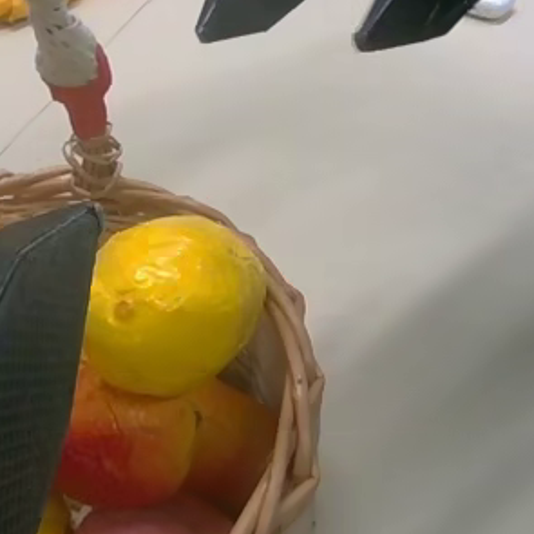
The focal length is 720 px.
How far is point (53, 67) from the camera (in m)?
0.234
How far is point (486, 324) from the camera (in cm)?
36.0
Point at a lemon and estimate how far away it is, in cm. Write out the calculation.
Pixel: (178, 283)
Edges: (162, 395), (189, 216)
Apparent size = √((189 − 162)² + (395 − 216)²) = 181 px
Physical size ≈ 5.9 cm
Distance = focal length × physical size ÷ apparent size = 720 × 5.9 ÷ 181 = 23.5 cm
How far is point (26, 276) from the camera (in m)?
0.075
